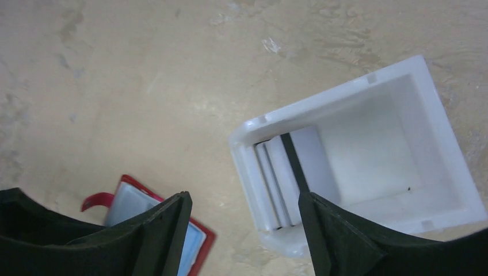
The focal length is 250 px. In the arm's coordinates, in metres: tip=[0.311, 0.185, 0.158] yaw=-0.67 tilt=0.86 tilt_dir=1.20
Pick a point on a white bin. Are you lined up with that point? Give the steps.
White bin: at (404, 183)
Going straight down, the gripper lands at: (279, 168)
Gap right in the picture ≈ 0.116 m
Gap up in the picture ≈ -0.016 m
Picture right, in the arm's axes = (cos(yaw), sin(yaw)) = (cos(-0.67), sin(-0.67)) = (0.784, -0.621)
Picture up, in the arm's axes = (-sin(yaw), cos(yaw)) = (0.621, 0.784)
Move = gap right · picture right + gap up · picture up = 0.116 · (0.784, -0.621) + (-0.016) · (0.621, 0.784) = (0.081, -0.085) m
New position = tip + move = (0.311, 0.185) + (0.081, -0.085) = (0.392, 0.100) m
Length of the move = √(0.081² + (-0.085)²) = 0.117 m
Lined up (within 0.02 m)? 0.117 ≥ 0.02, so no
